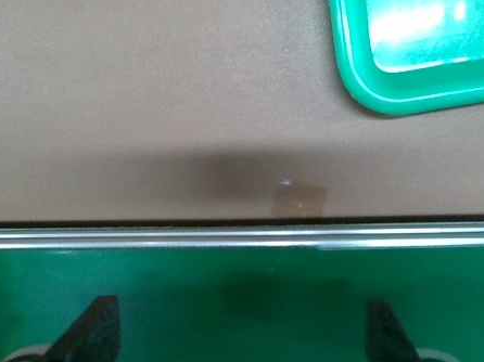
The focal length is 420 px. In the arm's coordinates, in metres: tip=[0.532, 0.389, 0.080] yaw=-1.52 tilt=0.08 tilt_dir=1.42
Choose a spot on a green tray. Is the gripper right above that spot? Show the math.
Green tray: pixel (453, 14)
Where the gripper would land: (251, 291)
Error right in the picture ~ 0.103 m
Error up in the picture ~ 0.128 m
Picture right, in the arm's axes = (cos(yaw), sin(yaw)) = (cos(-1.52), sin(-1.52)) = (0.051, -0.999)
Picture up, in the arm's axes = (-sin(yaw), cos(yaw)) = (0.999, 0.051)
Move = error right * picture right + error up * picture up = 0.103 * (0.051, -0.999) + 0.128 * (0.999, 0.051) = (0.133, -0.096) m
Target = tip + move = (0.532, 0.389) + (0.133, -0.096) = (0.665, 0.293) m
Length of the move = sqrt(0.133**2 + (-0.096)**2) = 0.164 m
Lined up (within 0.02 m)? 0.164 >= 0.02, so no
